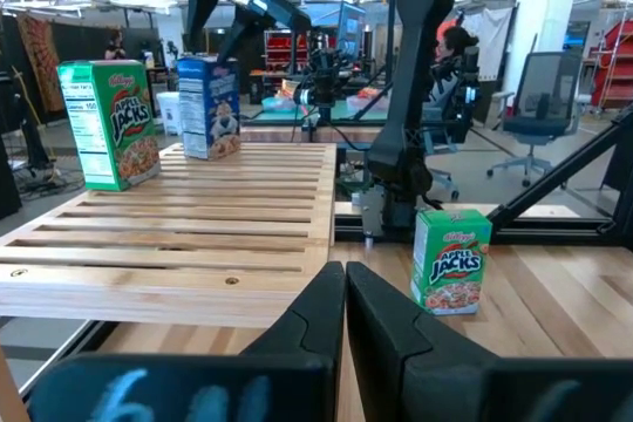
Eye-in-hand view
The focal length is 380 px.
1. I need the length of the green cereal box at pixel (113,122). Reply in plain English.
around 121 millimetres
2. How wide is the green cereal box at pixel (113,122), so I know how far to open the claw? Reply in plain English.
About 80 millimetres.
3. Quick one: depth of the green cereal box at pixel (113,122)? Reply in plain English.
364 millimetres.
